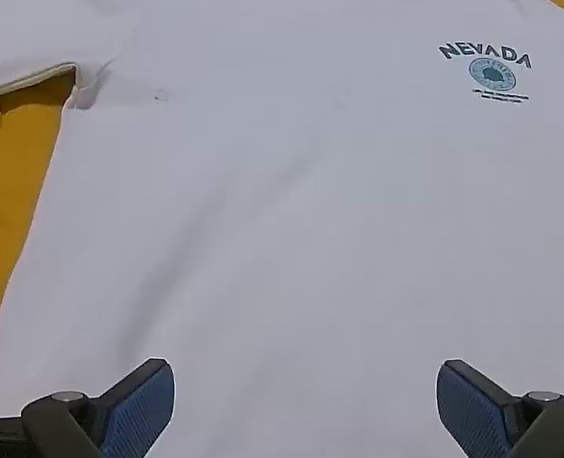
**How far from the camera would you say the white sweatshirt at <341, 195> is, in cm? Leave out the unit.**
37.8

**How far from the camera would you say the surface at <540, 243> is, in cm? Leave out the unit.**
37.5

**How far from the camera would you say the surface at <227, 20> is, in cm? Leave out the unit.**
46.8

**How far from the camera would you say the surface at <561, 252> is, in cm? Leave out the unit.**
37.3

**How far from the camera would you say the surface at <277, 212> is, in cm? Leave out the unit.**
36.3

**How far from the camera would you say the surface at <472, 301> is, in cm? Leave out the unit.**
34.2

